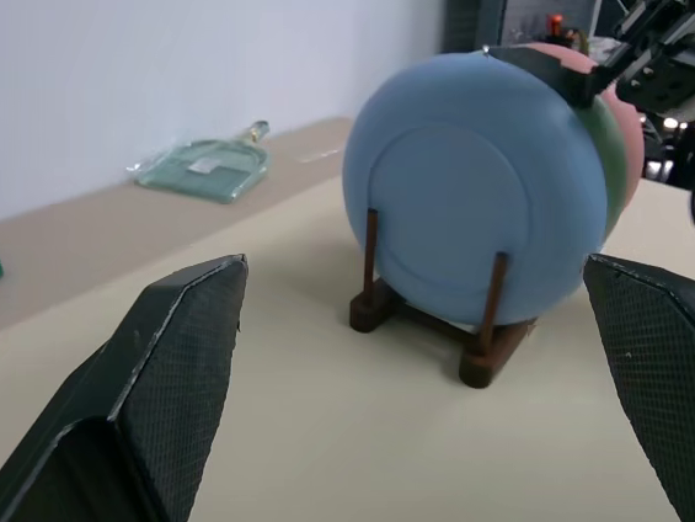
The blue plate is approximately 161 millimetres in width.
